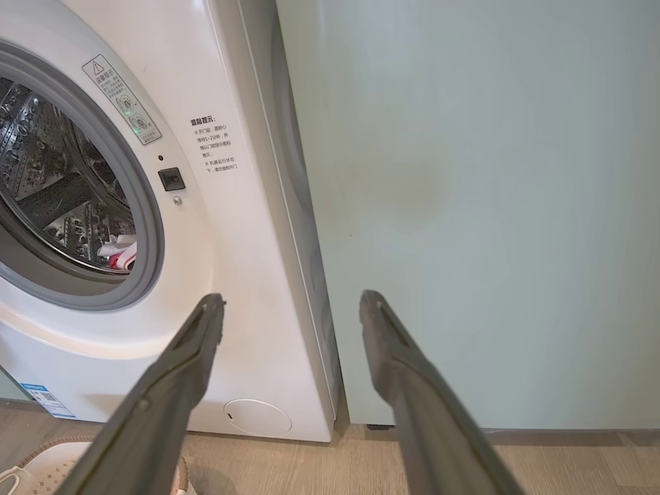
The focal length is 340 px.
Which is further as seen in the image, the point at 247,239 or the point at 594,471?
the point at 594,471

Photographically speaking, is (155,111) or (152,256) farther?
(152,256)

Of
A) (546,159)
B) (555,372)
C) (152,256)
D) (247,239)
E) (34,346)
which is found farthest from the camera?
(34,346)

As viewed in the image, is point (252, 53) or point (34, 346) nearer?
point (252, 53)

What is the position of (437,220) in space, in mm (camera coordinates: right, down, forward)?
(96, -24, 312)

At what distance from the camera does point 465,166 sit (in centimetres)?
28.4

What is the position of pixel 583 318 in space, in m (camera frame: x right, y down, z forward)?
(0.259, 0.073, 0.365)

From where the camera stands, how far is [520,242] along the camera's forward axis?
1.050ft

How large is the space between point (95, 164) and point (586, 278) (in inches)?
33.12

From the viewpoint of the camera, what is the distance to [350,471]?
53.1 centimetres

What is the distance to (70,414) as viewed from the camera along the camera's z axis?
607 mm

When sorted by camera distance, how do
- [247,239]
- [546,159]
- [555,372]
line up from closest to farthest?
[546,159]
[247,239]
[555,372]

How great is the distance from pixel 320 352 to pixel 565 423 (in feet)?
1.130

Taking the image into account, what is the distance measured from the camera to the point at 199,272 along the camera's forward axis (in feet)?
1.247

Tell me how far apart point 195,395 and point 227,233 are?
267 mm

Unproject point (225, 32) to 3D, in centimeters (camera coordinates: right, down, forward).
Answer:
(-7.5, -15.7, 23.3)

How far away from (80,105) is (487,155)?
36.1 cm

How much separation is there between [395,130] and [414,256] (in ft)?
0.403

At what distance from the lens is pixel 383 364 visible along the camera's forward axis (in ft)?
0.258

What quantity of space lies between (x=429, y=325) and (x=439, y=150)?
0.197 meters

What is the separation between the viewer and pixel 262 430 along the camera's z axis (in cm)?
54.2

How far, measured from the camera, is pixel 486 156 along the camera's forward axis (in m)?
0.279

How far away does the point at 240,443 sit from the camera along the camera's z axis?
58.0 centimetres
